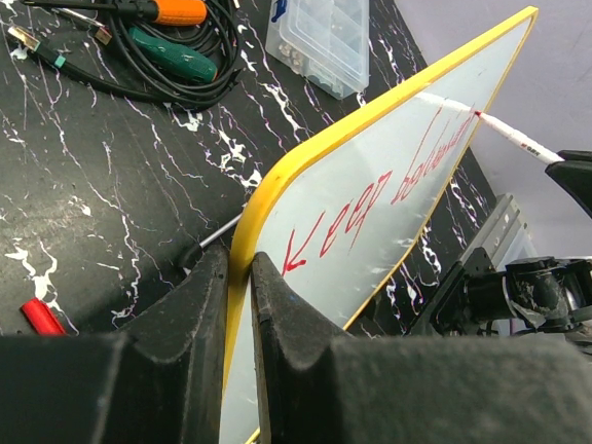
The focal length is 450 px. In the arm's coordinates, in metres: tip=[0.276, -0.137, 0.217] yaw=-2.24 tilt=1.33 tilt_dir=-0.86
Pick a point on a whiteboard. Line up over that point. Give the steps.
Whiteboard: pixel (341, 204)
Spot straight below the gripper: (61, 317)
Gap right in the image ~ 0.055 m
Gap up in the image ~ 0.032 m
Image right, in the arm's axes = (cos(yaw), sin(yaw)) = (cos(-2.24), sin(-2.24)) = (-0.620, -0.784)
Image up, in the arm's axes = (-sin(yaw), cos(yaw)) = (0.784, -0.620)
Move = gap right * image right + gap up * image up = 0.055 * (-0.620, -0.784) + 0.032 * (0.784, -0.620) = (-0.009, -0.063) m
Target = tip + move = (0.276, -0.137) + (-0.009, -0.063) = (0.267, -0.200) m
Distance to move = sqrt((-0.009)**2 + (-0.063)**2) = 0.064 m
Lined up before the move (within 0.02 m)? 0.064 >= 0.02, so no
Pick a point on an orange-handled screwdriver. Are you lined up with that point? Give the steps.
Orange-handled screwdriver: pixel (167, 10)
Spot straight below the gripper: (61, 317)
Gap right in the image ~ 0.044 m
Gap up in the image ~ 0.277 m
Image right, in the arm's axes = (cos(yaw), sin(yaw)) = (cos(-2.24), sin(-2.24)) = (-0.620, -0.784)
Image up, in the arm's axes = (-sin(yaw), cos(yaw)) = (0.784, -0.620)
Move = gap right * image right + gap up * image up = 0.044 * (-0.620, -0.784) + 0.277 * (0.784, -0.620) = (0.190, -0.206) m
Target = tip + move = (0.276, -0.137) + (0.190, -0.206) = (0.466, -0.343) m
Distance to move = sqrt(0.190**2 + (-0.206)**2) = 0.280 m
Lined up (within 0.02 m)? 0.280 >= 0.02, so no
